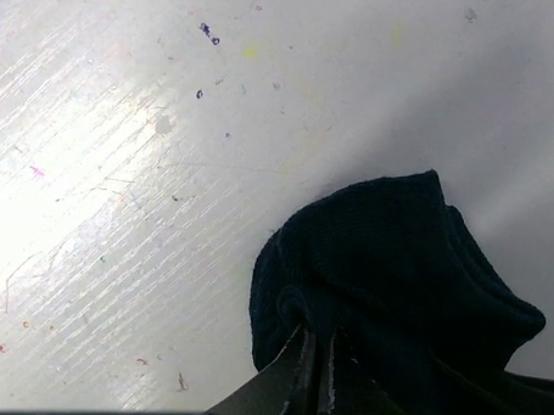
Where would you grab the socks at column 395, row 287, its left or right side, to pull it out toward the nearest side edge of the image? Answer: right
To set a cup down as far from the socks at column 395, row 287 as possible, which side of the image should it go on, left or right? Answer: left
